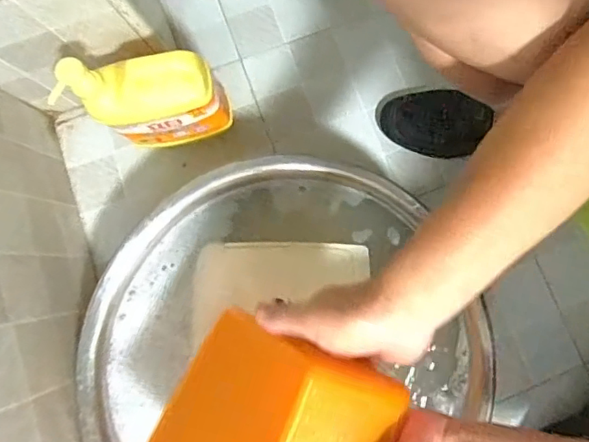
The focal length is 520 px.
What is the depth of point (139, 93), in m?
0.614
